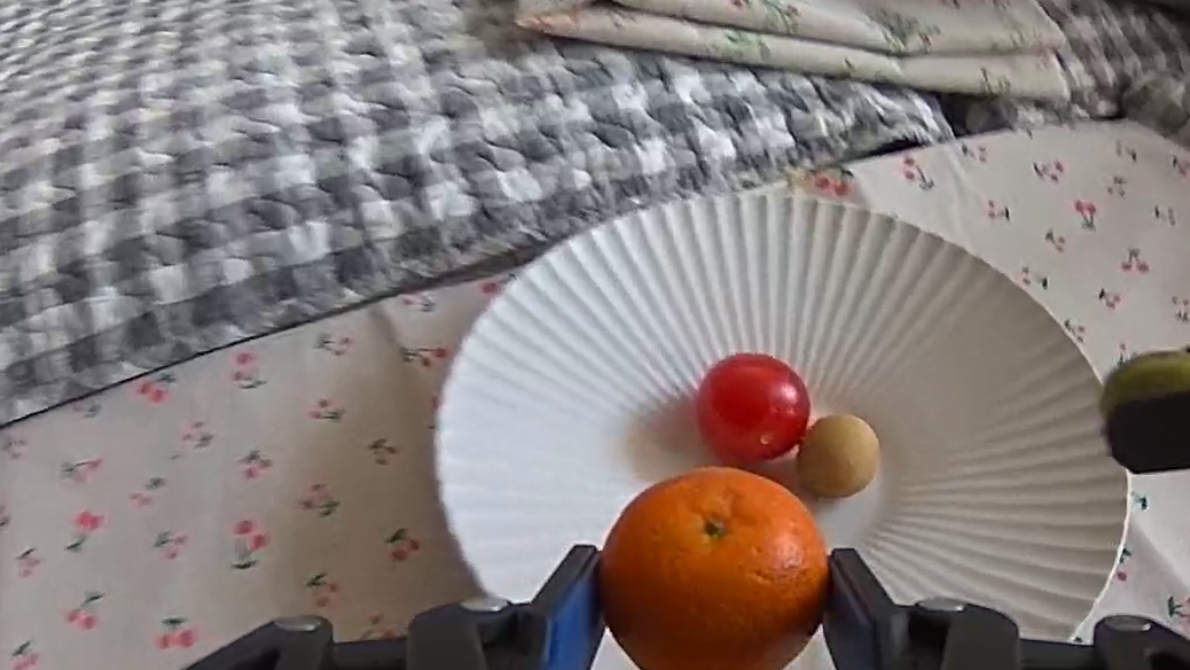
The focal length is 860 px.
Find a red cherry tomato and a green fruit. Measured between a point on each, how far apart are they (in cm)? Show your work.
Red cherry tomato: pixel (749, 404), depth ≈ 27.3 cm
Green fruit: pixel (1163, 373), depth ≈ 18.2 cm
Gap in the image plane ≈ 9.5 cm
Depth gap = 27.3 - 18.2 = 9.1 cm
Distance = √(gap in the image plane² + depth gap²) = √(9.5² + 9.1²) = 13.2 cm
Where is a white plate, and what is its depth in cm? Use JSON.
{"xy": [997, 497], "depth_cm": 26.4}
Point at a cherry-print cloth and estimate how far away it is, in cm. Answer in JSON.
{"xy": [125, 548], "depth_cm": 24.9}
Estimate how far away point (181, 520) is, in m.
0.259
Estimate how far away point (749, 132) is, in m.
0.390
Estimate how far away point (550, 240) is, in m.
0.355
